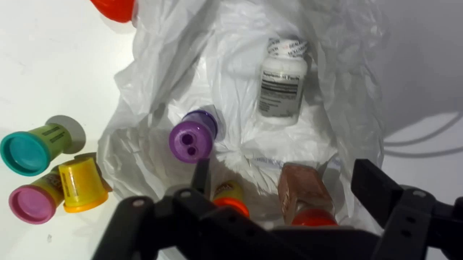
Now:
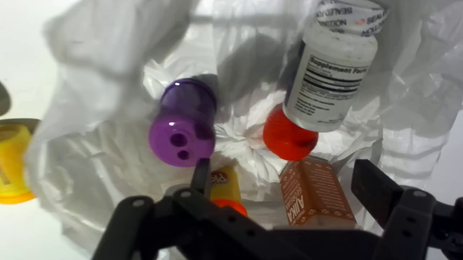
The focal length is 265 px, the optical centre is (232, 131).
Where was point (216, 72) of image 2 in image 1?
[213, 102]
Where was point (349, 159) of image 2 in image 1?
[327, 163]
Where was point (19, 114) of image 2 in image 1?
[90, 149]
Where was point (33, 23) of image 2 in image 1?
[104, 87]
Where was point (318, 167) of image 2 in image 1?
[303, 171]
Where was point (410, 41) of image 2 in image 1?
[319, 56]
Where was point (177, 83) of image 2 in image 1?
[189, 113]
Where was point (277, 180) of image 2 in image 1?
[275, 190]
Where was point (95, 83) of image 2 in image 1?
[137, 99]
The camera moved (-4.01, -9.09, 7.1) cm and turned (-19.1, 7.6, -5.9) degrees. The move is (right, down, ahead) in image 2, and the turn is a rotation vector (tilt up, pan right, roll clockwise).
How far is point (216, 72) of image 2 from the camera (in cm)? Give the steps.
Same point in image 1: (213, 102)
Lens distortion: small
Without the rotation = (213, 102) rotated by (19.1, -7.6, 5.9) degrees = (181, 0)
Shift in y = 0 - 72 = -72 px
Pixels from centre = 0 - 131 = -131 px
Depth = (focal length * move down - pixels from centre * move ahead) / shift = (265 * (-9.09) - (-131) * 7.1) / (-72) = (-2408.85 - (-930.1)) / (-72) = -1478.75 / (-72) = 20.5 cm
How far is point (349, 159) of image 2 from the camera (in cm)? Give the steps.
Same point in image 1: (327, 163)
Lens distortion: small
Without the rotation = (327, 163) rotated by (19.1, -7.6, 5.9) degrees = (290, 82)
Shift in y = 82 - 159 = -77 px
Pixels from centre = 82 - 131 = -49 px
Depth = (focal length * move down - pixels from centre * move ahead) / shift = (265 * (-9.09) - (-49) * 7.1) / (-77) = (-2408.85 - (-347.9)) / (-77) = -2060.95 / (-77) = 26.8 cm
